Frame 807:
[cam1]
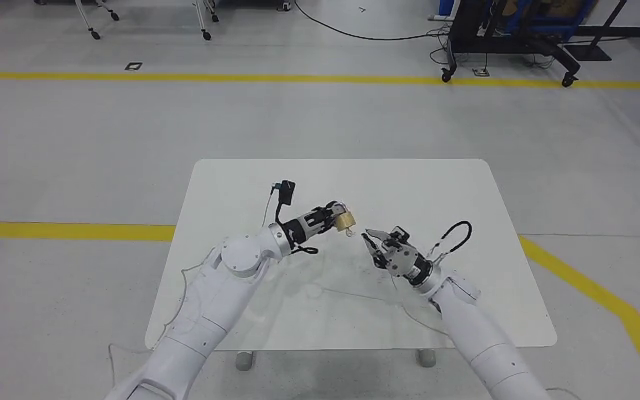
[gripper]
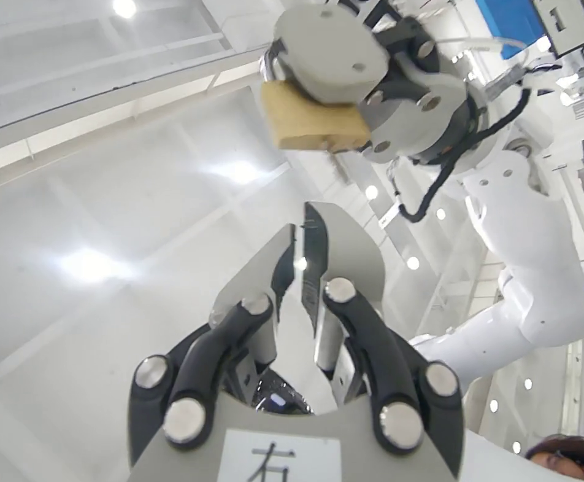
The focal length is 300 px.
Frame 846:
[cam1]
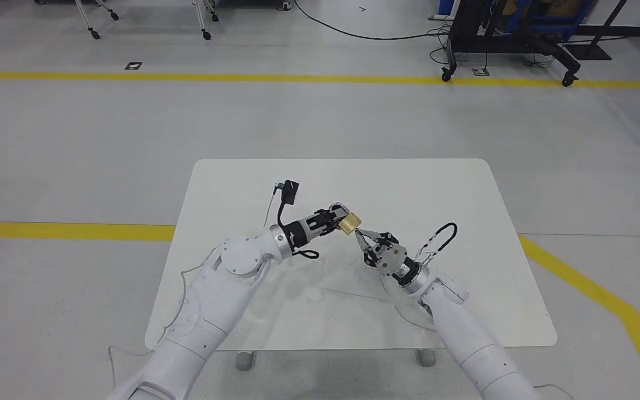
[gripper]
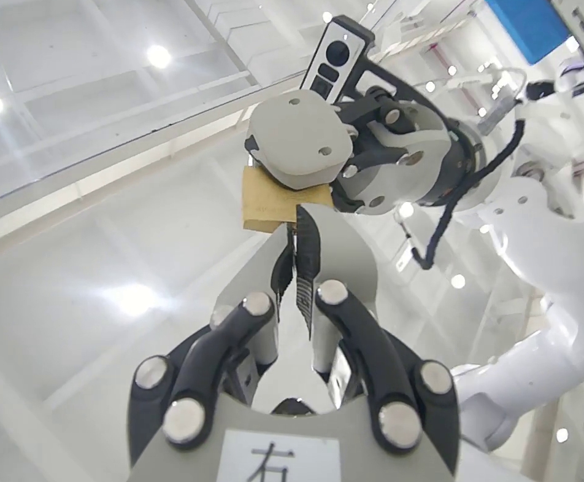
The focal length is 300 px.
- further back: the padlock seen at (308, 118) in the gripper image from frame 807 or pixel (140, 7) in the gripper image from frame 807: pixel (140, 7) in the gripper image from frame 807
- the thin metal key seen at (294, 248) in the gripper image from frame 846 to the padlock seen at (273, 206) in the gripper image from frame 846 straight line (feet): 0.1
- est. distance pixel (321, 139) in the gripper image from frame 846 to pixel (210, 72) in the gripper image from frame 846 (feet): 14.3
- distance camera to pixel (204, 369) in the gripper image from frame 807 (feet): 0.2
